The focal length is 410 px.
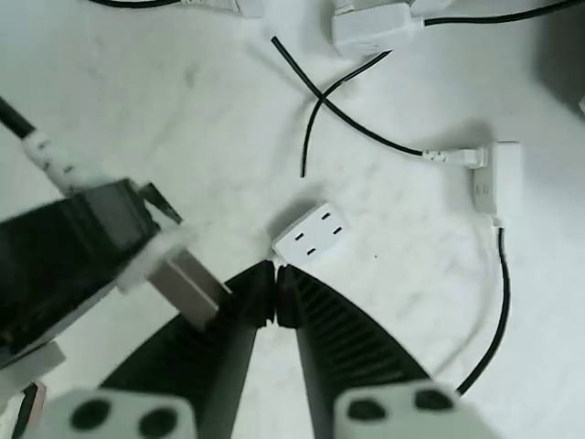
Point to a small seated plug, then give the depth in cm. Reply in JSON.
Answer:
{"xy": [457, 158], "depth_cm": 29.0}

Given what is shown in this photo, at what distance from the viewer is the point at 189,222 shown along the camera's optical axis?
0.941ft

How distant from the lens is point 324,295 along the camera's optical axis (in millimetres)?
114

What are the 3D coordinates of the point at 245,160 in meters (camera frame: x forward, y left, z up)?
(0.289, 0.030, 0.037)

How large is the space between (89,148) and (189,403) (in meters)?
0.255

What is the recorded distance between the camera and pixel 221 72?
29.0cm

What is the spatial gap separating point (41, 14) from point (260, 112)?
165 mm

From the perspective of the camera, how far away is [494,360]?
0.967 feet

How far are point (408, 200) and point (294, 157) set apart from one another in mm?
85

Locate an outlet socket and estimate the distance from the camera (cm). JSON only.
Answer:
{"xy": [312, 233], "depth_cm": 28.3}

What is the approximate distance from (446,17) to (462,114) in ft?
0.231

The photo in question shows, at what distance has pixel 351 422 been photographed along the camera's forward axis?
0.237 ft

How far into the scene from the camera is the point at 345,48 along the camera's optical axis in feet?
0.940

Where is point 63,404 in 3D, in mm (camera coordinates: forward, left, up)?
(74, 40, -34)

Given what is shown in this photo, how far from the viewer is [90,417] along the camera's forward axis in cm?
7.2

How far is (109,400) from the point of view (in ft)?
0.246
